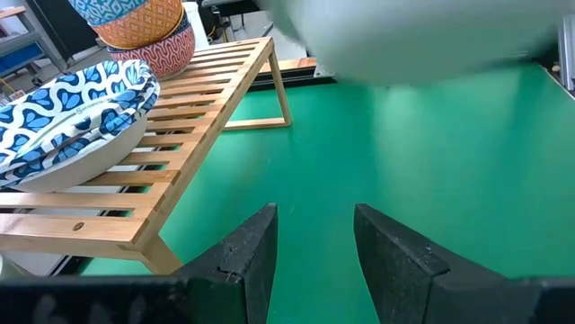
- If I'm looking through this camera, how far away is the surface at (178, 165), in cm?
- 25.5 cm, roughly.
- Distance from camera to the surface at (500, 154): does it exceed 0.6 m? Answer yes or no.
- no
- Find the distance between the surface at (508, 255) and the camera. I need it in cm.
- Close to 30.6 cm.
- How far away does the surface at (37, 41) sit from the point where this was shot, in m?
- About 3.930 m from the camera.
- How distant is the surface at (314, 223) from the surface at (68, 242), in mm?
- The distance is about 267 mm.
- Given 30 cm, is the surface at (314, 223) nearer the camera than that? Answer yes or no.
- no
